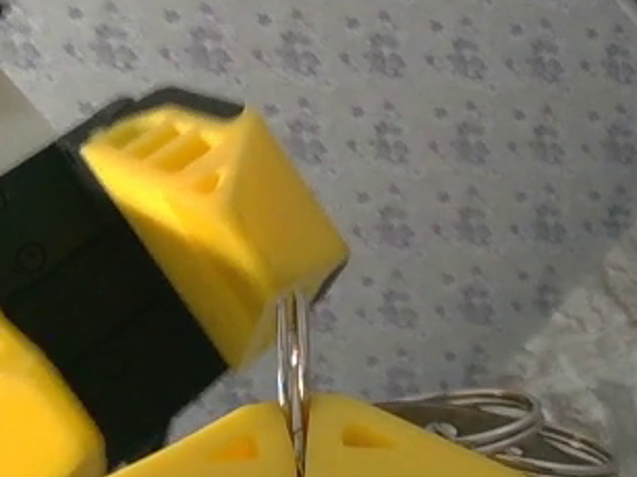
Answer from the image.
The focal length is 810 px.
Prompt: Is the spot at pixel <582, 117> at a shallower depth than the spot at pixel <69, 291>?
Response: No

Prompt: Which has more distance from the camera: the spot at pixel <260, 86> or the spot at pixel <54, 351>?
Response: The spot at pixel <260, 86>

Prompt: The spot at pixel <401, 424> is how far from the camera? Roughly is fine. Spell it out.
Response: Eighty-seven millimetres

Prompt: Quick one: the spot at pixel <579, 195> nearer the lens than the spot at pixel <86, 218>?
Response: No

Prompt: Give the 3D distance separating the spot at pixel <54, 351> and the spot at pixel <401, 424>. Roughly is fine. Spell it out.
Response: One hundred sixteen millimetres

